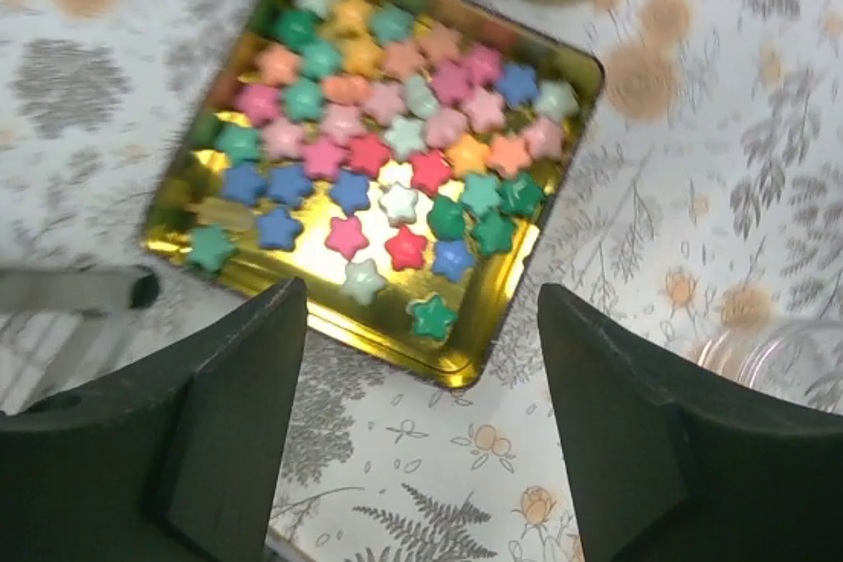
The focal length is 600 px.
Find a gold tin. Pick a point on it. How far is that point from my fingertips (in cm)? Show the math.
Where the fingertips would meet: pixel (420, 294), depth ≈ 14.9 cm
Gold tin: pixel (185, 202), depth ≈ 30.1 cm
Ahead = object depth - fingertip depth = 30.1 - 14.9 = 15.2 cm
Right of the fingertips ≈ -12.0 cm
Down from the fingertips ≈ -2.8 cm
Straight-line distance = sqrt(ahead^2 + right^2 + down^2) = sqrt(15.2^2 + (-12.0)^2 + (-2.8)^2) = 19.6 cm
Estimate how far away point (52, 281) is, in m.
0.229
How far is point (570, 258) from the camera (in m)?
0.326
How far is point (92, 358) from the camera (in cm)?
31.4
